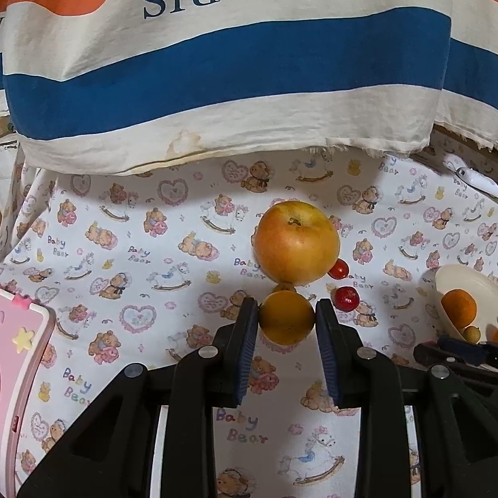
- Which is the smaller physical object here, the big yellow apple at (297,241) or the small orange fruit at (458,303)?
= small orange fruit
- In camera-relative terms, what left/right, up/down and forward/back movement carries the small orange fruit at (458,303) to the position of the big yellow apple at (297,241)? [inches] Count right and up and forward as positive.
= -7.4, +2.8, -0.3
